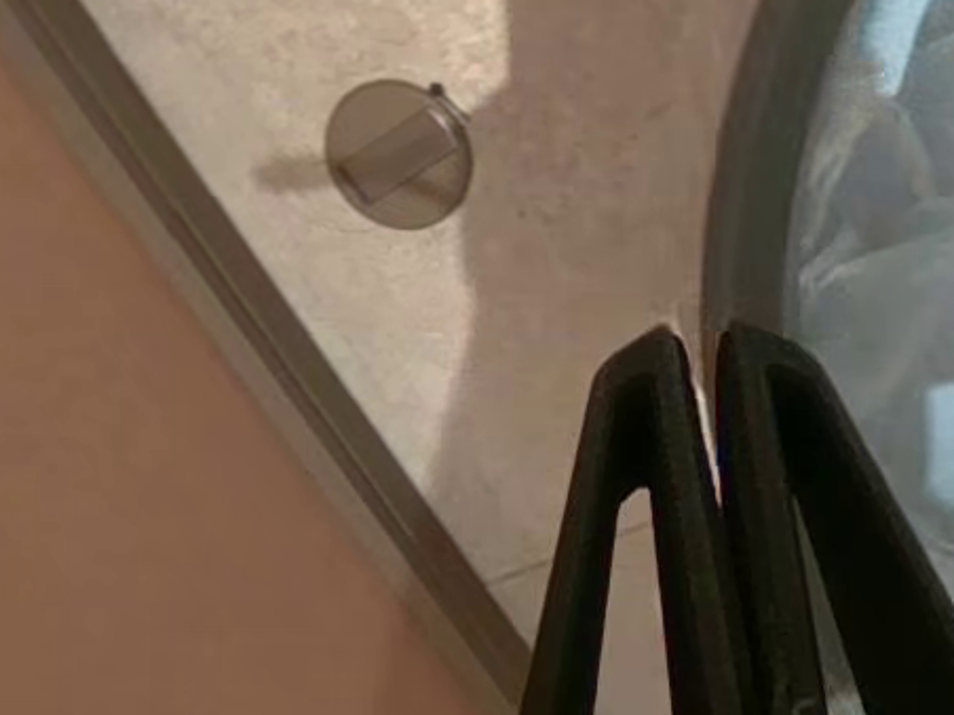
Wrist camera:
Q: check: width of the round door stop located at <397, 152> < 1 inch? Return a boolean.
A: false
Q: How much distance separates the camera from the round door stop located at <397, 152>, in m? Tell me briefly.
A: The round door stop located at <397, 152> has a depth from the camera of 0.538 meters.
